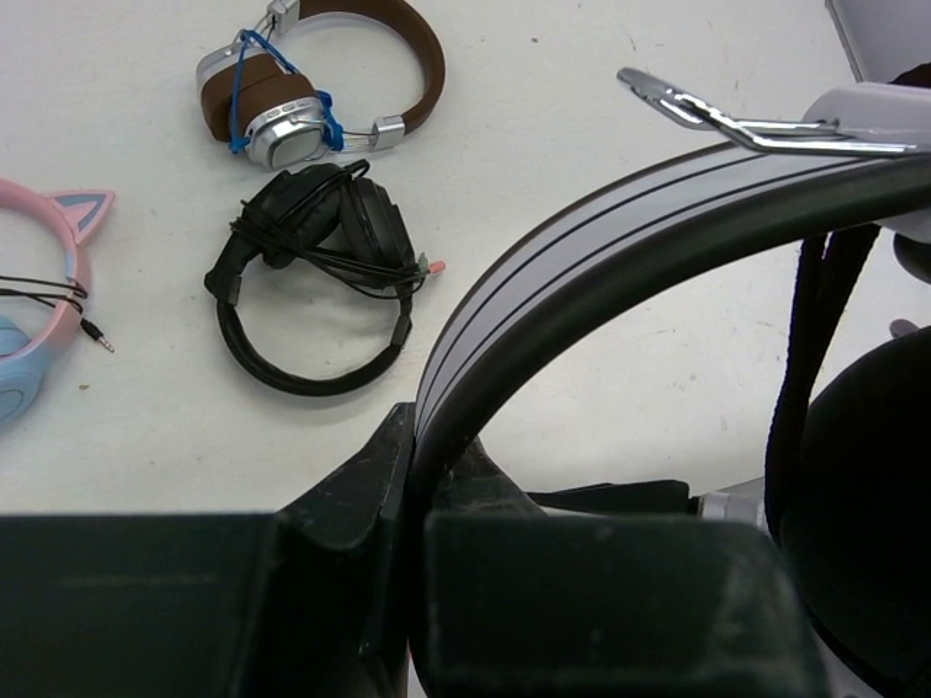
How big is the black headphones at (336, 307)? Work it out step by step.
Actual size: about 16.7 cm
Edges: (253, 197), (385, 371)
Size in the image = sqrt((385 - 253)^2 + (371 - 197)^2) = 218 px
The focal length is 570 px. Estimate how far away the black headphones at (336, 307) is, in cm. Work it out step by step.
Depth = focal length * actual size / size in the image = 570 * 16.7 / 218 = 43.7 cm
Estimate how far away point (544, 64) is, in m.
0.581
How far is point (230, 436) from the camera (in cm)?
45.4
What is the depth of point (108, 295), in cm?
45.7
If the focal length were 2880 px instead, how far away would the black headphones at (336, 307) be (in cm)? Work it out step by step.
Depth = focal length * actual size / size in the image = 2880 * 16.7 / 218 = 220.6 cm
